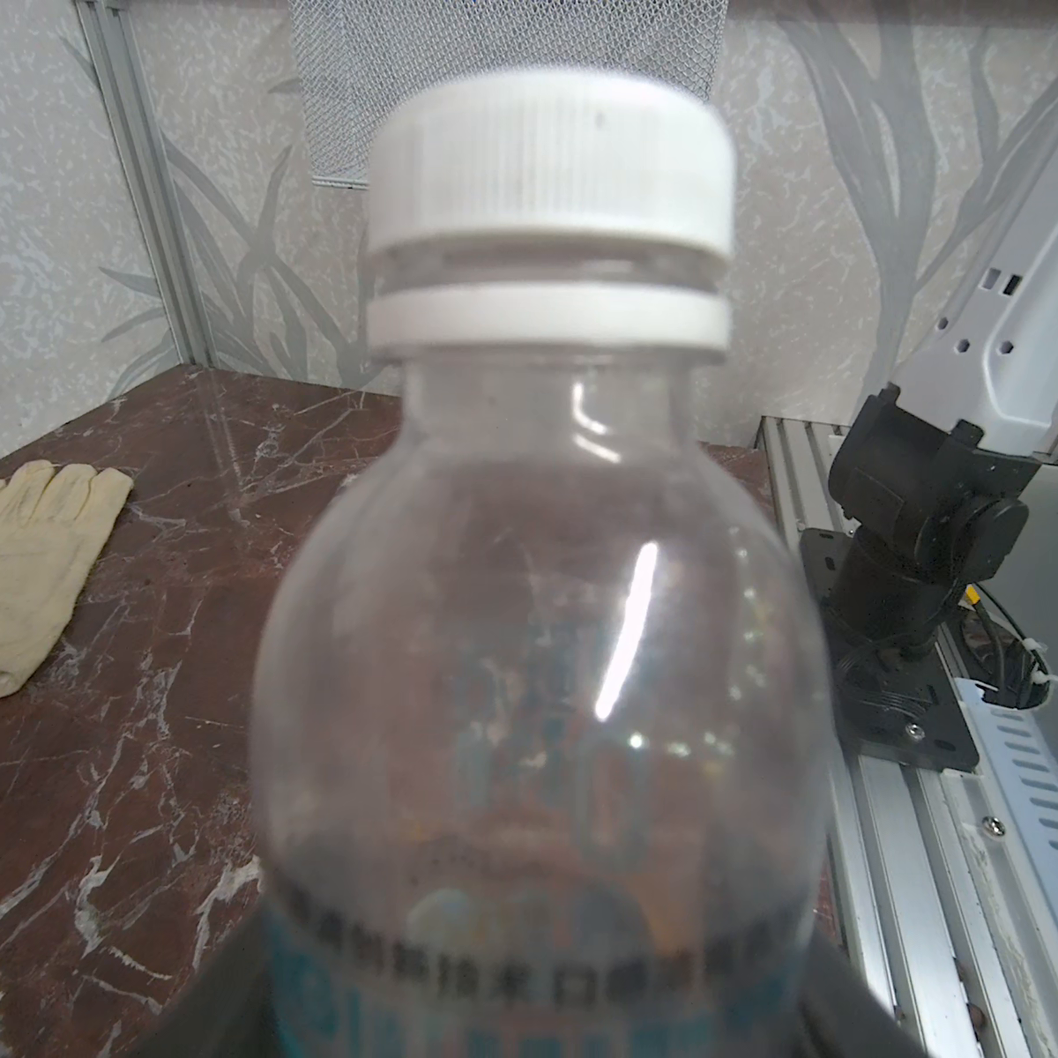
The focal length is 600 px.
The white cap seen at [518, 152], length end to end in cm? Reply in plain English.
Answer: Lengthwise, the white cap seen at [518, 152] comes in at around 3.4 centimeters.
How far into the scene is the white cap seen at [518, 152], counting from the camera in cm? Reply in plain English.
Answer: The camera is separated from the white cap seen at [518, 152] by 4.8 centimeters.
